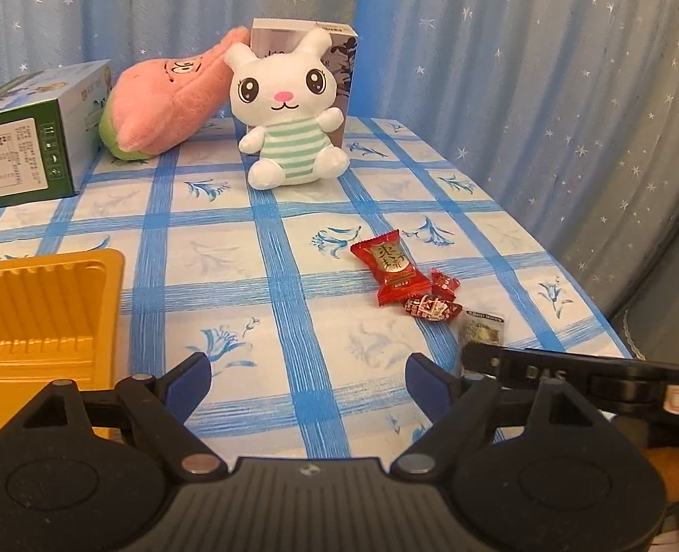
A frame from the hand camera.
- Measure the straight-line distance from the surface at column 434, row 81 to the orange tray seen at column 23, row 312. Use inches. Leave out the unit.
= 30
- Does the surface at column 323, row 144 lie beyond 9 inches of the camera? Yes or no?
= yes
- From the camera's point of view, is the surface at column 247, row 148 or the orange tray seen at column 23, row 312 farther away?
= surface at column 247, row 148
